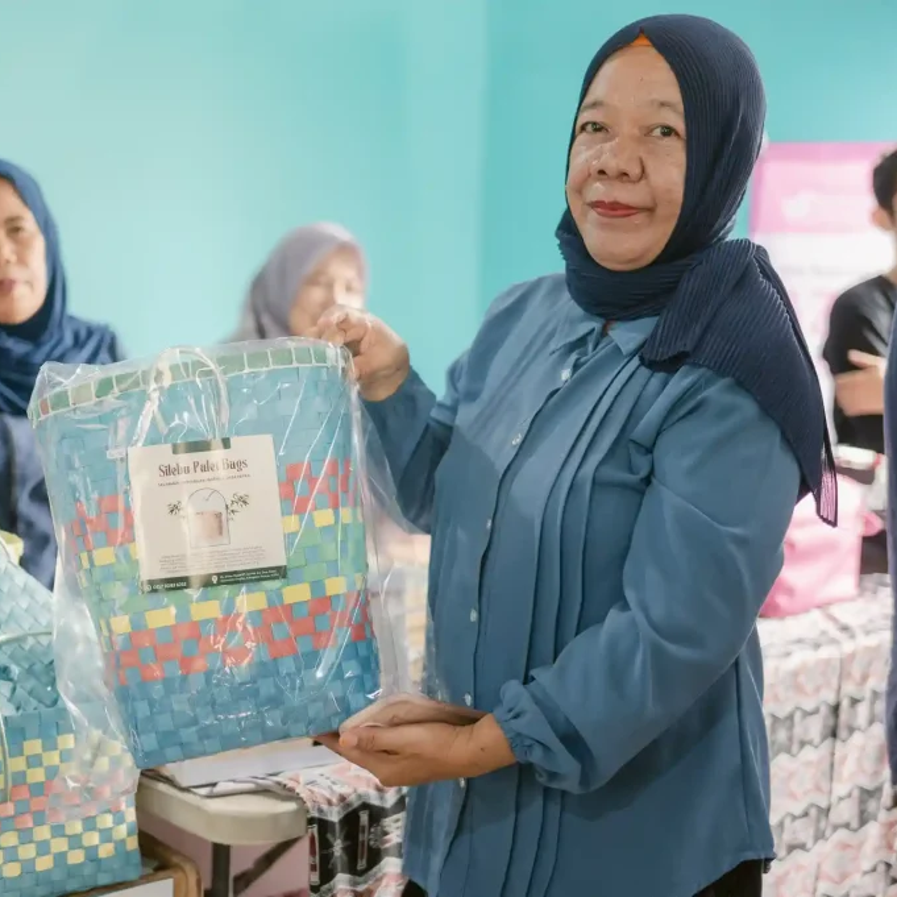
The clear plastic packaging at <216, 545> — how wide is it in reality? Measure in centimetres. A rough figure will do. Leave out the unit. 30
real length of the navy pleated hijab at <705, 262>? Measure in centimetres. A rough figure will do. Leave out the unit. 48
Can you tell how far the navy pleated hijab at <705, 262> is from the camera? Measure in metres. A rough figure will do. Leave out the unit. 1.70
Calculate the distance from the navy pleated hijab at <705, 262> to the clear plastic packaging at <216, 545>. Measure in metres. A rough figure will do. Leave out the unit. 0.52
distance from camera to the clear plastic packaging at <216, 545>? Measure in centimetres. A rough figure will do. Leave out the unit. 165
